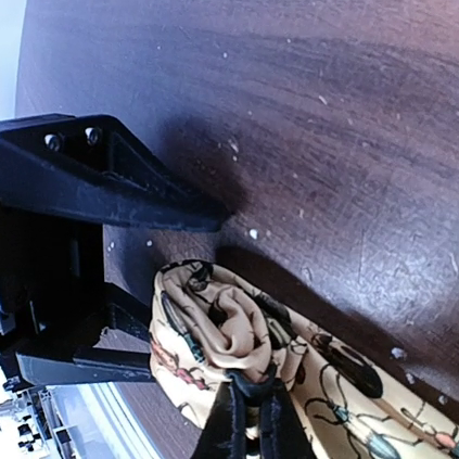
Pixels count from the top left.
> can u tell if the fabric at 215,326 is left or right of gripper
With the gripper as reference, the fabric at 215,326 sits to the left.
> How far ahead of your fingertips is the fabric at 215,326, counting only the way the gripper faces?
The fabric at 215,326 lies ahead of the gripper tips, along the gripper axis, by 0.013 m.
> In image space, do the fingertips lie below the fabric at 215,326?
Yes.
